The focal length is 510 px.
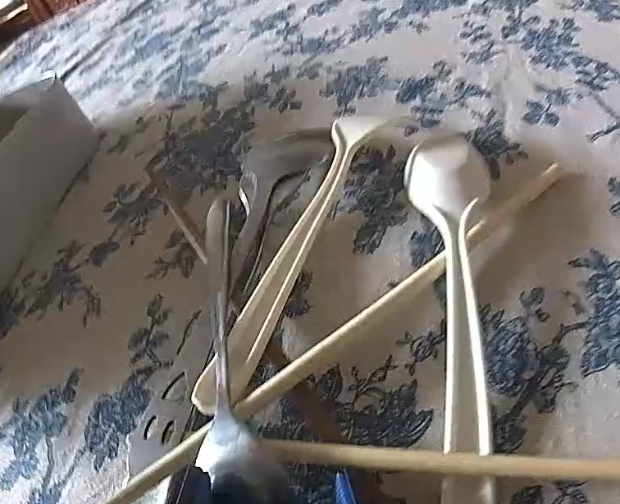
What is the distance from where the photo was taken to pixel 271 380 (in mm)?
140

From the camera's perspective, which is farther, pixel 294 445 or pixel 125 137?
pixel 125 137

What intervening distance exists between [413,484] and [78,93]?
403mm

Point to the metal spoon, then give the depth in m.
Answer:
(249, 496), 0.108 m

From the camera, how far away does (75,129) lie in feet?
0.910

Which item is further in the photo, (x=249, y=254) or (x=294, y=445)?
(x=249, y=254)

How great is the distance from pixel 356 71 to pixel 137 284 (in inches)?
6.19

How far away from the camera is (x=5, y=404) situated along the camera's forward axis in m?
0.180

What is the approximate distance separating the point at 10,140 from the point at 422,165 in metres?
0.208

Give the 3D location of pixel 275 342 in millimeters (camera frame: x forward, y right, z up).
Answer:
(158, -11, -29)

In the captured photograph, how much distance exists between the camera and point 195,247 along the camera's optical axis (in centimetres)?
20.2

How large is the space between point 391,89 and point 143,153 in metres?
0.138

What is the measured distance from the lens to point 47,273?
0.228 m

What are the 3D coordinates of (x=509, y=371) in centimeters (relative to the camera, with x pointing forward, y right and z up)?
(13.1, 5.7, -3.1)

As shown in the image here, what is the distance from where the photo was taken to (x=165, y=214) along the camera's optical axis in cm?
22.4

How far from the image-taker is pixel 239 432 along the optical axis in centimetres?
12.0

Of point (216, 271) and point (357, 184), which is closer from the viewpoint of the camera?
point (216, 271)

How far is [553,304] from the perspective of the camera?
0.463 ft
